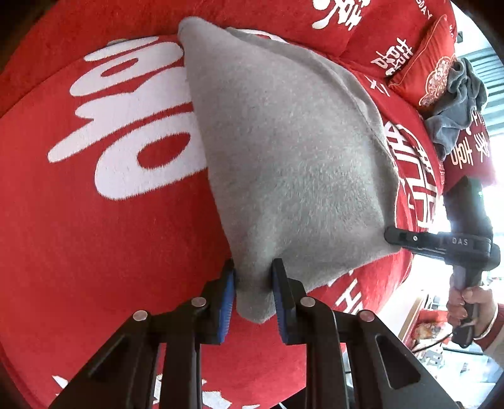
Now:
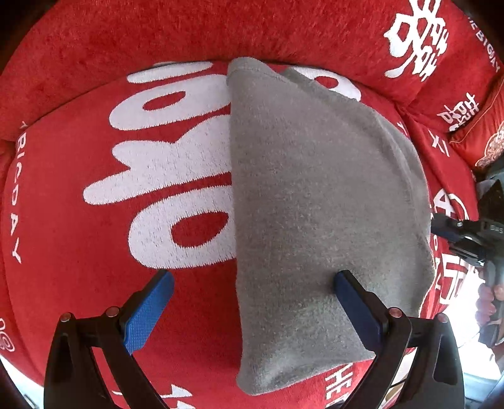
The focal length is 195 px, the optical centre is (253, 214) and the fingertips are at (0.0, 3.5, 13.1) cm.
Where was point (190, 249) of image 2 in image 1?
[157, 169]
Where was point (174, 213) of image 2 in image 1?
[138, 142]
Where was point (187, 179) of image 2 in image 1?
[148, 114]
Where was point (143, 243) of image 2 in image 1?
[110, 176]
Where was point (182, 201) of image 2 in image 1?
[145, 131]
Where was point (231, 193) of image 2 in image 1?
[191, 117]
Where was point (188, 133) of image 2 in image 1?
[145, 83]
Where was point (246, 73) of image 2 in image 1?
[194, 26]
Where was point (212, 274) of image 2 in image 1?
[183, 189]
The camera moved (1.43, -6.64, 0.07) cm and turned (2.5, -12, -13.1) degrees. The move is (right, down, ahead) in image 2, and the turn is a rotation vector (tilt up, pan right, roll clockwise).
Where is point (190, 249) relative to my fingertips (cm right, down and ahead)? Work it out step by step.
Match in image 1: (157, 169)
Lens distortion: too large to triangulate
Estimated depth ≈ 14.2 cm
Right of the camera ≈ -4.8 cm
Down from the camera ≈ 2.7 cm
Offset = (right, down, depth) − fingertips = (-4.8, 2.7, 14.2) − (0.0, 3.5, 13.1) = (-4.8, -0.8, 1.1) cm
Is that point where the fingertips would close? maybe
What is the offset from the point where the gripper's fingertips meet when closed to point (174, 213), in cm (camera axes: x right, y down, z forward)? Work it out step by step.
Match in image 1: (138, 142)
Lens distortion: too large to triangulate
Estimated depth ≈ 14.4 cm
Right of the camera ≈ -6.2 cm
Down from the camera ≈ -0.1 cm
Offset = (right, down, depth) − fingertips = (-6.2, -0.1, 14.4) − (0.0, 3.5, 13.1) = (-6.2, -3.6, 1.3) cm
Is that point where the fingertips would close? no
